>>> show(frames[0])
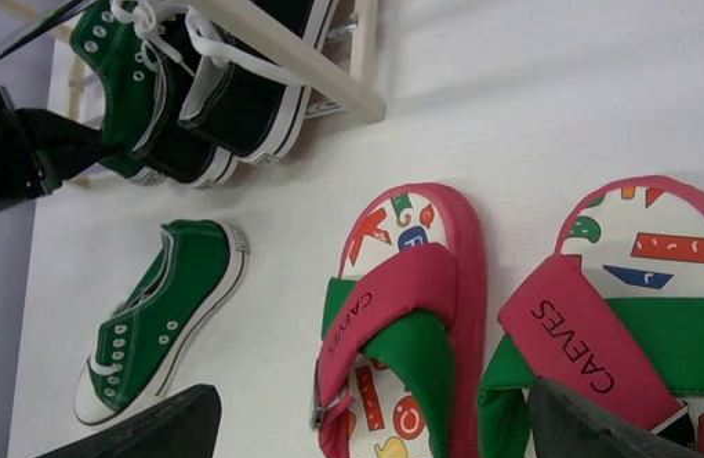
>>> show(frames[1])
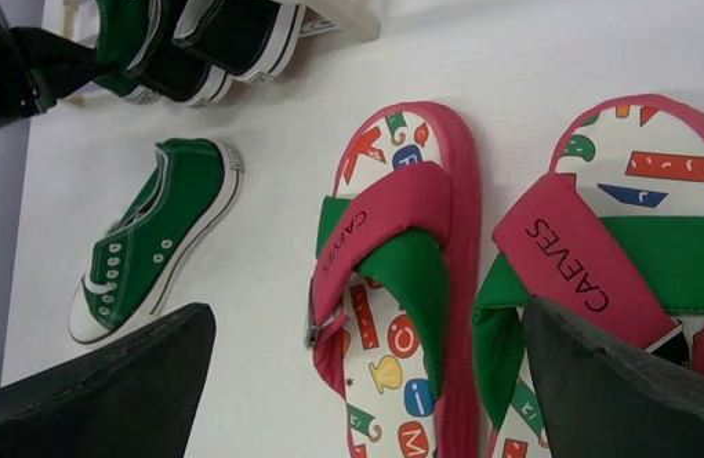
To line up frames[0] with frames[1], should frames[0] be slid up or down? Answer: up
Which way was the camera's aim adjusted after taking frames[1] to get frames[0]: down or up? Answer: up
